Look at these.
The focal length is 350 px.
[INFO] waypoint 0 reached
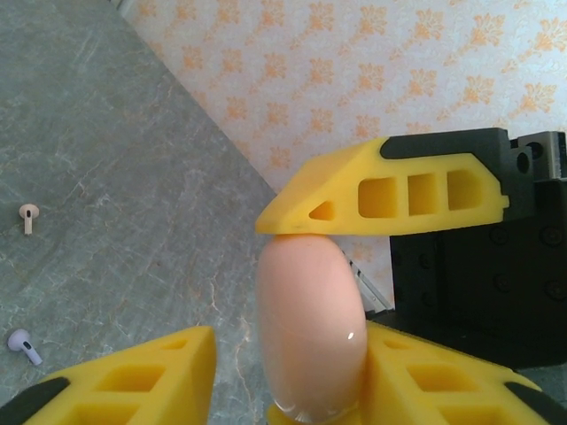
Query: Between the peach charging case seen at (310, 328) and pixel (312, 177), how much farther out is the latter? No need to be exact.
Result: about 1 inch
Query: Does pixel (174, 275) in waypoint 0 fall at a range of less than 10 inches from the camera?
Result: no
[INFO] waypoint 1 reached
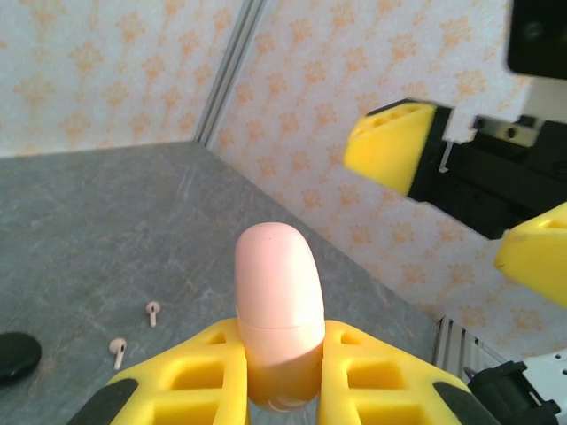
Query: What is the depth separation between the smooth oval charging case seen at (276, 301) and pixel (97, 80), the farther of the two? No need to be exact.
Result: about 21 inches
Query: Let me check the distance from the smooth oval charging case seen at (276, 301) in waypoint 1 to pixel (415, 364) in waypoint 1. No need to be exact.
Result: about 1 inch
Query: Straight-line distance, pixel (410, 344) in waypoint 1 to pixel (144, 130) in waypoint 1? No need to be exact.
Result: about 27 inches
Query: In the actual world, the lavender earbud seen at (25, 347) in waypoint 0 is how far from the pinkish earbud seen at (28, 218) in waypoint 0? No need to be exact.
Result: about 5 inches
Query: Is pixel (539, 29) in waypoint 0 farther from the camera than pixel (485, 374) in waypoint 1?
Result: yes
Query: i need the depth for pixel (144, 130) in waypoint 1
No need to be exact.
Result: about 30 inches
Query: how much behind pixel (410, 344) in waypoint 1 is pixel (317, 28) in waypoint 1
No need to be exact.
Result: about 5 inches
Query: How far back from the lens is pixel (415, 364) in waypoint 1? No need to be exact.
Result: about 3 inches
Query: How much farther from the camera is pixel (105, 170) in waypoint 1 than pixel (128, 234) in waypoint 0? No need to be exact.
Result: 8 inches
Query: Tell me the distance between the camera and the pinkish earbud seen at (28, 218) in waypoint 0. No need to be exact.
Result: about 13 inches
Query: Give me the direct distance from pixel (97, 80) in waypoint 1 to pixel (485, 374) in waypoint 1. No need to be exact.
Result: about 29 inches
